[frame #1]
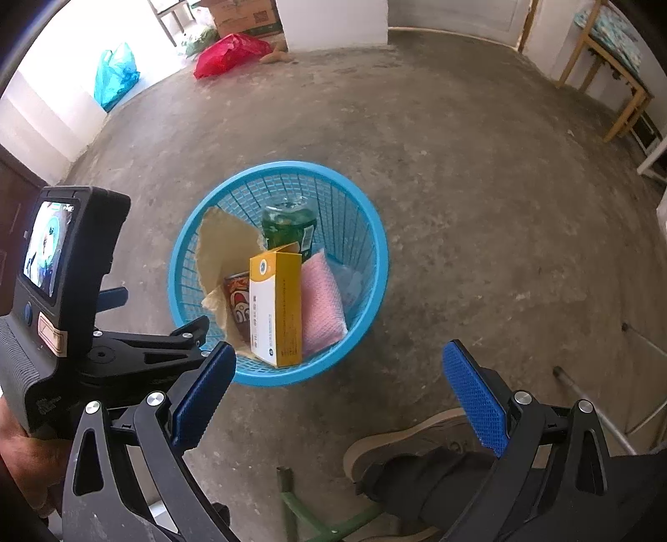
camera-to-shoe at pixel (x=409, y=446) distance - 31.3 centimetres
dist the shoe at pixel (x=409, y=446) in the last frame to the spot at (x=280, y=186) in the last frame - 41.5 centimetres
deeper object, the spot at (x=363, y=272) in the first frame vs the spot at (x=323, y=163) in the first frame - the spot at (x=323, y=163) in the first frame
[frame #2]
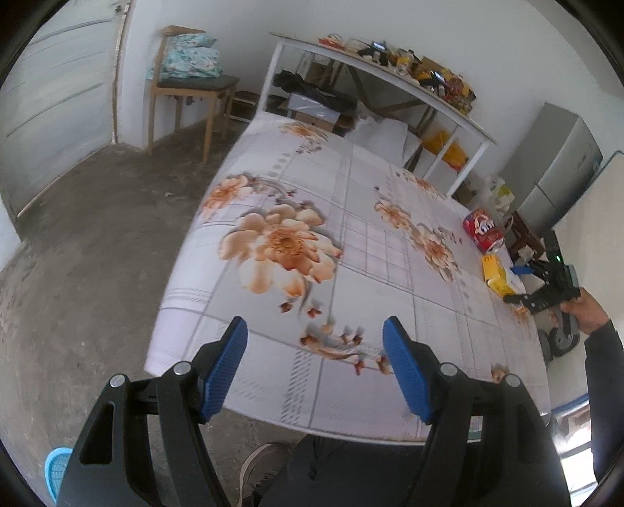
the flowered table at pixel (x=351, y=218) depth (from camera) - 29.6 centimetres
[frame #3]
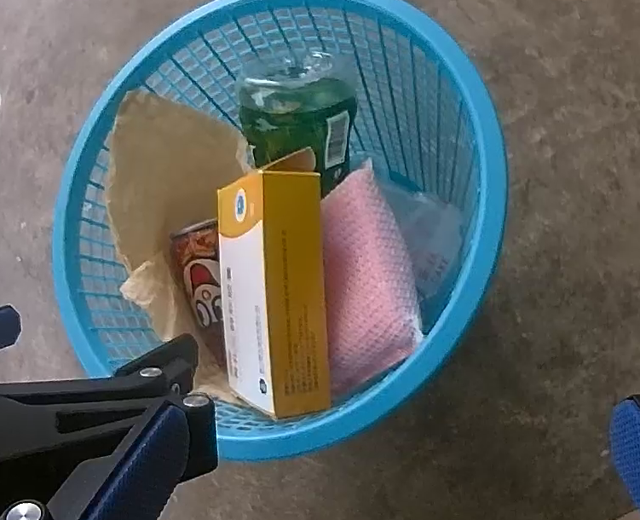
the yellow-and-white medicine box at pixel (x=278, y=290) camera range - 23.3 centimetres
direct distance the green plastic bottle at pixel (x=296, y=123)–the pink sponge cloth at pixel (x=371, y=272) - 9.4 centimetres
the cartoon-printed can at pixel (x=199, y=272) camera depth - 30.0 centimetres
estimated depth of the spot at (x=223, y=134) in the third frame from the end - 61.2 centimetres
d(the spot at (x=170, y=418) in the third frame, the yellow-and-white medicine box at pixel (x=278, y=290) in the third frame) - 12.7 centimetres
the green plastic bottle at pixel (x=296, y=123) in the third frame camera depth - 27.5 centimetres
